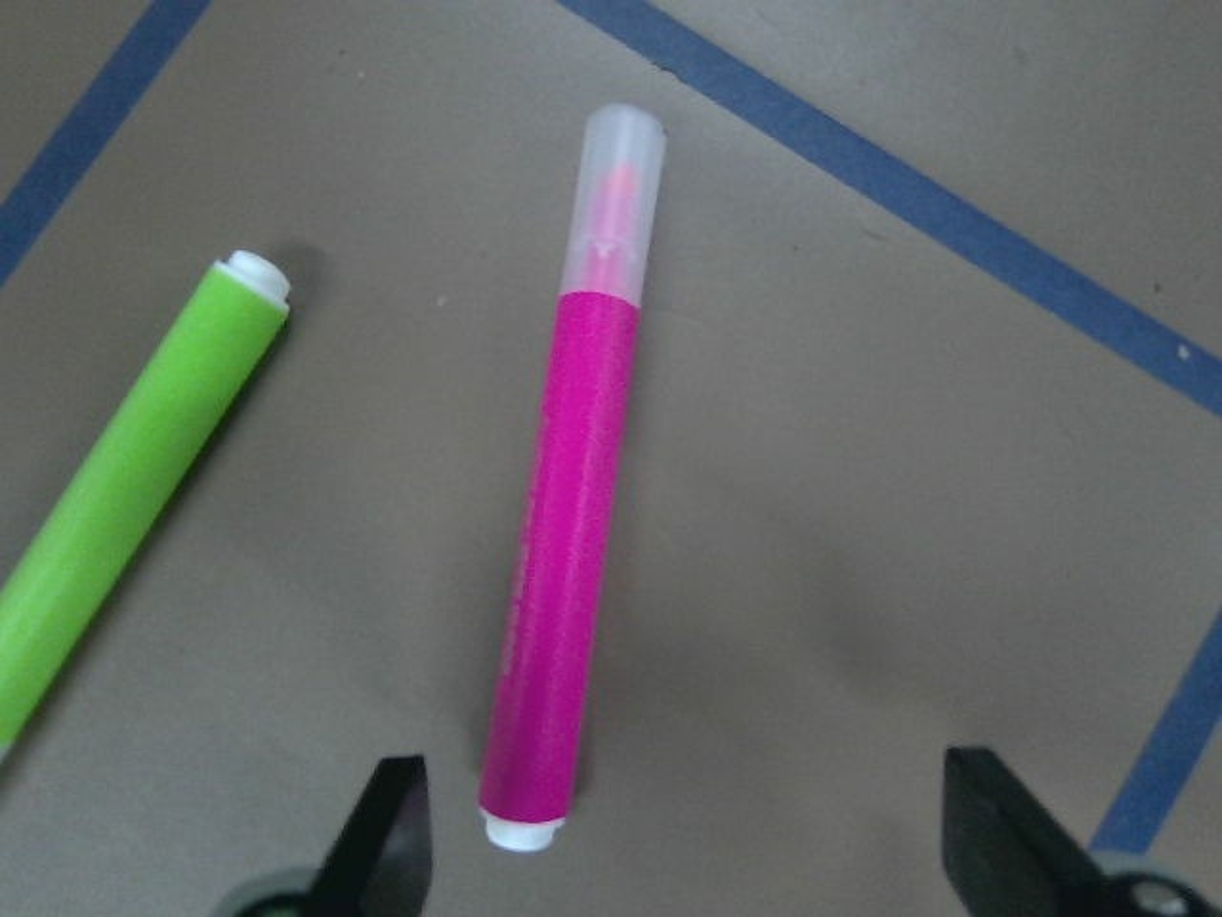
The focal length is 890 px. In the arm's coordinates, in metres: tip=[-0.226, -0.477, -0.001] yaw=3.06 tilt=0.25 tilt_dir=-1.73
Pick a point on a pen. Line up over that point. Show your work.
Pen: at (554, 610)
Going straight down, the gripper lands at: (678, 774)
Error right in the image ≈ -0.022 m
Error up in the image ≈ 0.030 m
Image right, in the arm's axes = (cos(yaw), sin(yaw)) = (cos(3.06), sin(3.06)) = (-0.997, 0.082)
Image up, in the arm's axes = (-sin(yaw), cos(yaw)) = (-0.082, -0.997)
Move = error right × image right + error up × image up = -0.022 × (-0.997, 0.082) + 0.030 × (-0.082, -0.997) = (0.019, -0.032) m
Target = tip + move = (-0.226, -0.477) + (0.019, -0.032) = (-0.207, -0.509) m
Length of the move = √(0.019² + (-0.032)²) = 0.037 m
Lined up already (within 0.02 m)? 0.037 ≥ 0.02, so no
